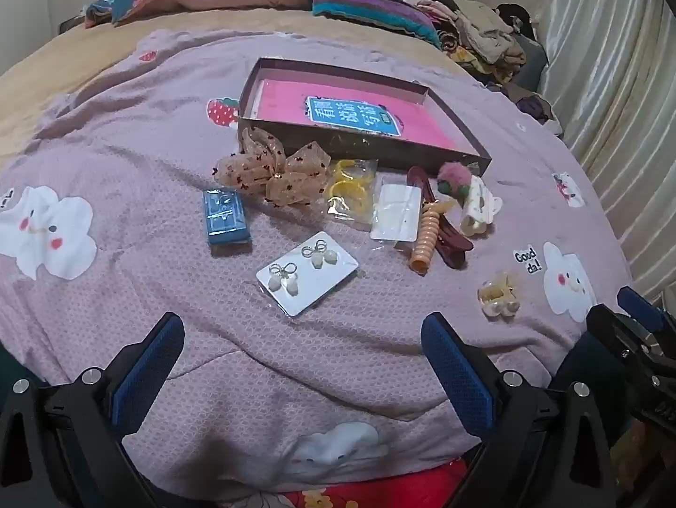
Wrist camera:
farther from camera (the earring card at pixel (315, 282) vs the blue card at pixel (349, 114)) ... the blue card
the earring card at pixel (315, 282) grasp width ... 3.9 cm
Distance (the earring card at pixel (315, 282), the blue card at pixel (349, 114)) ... 26.9 cm
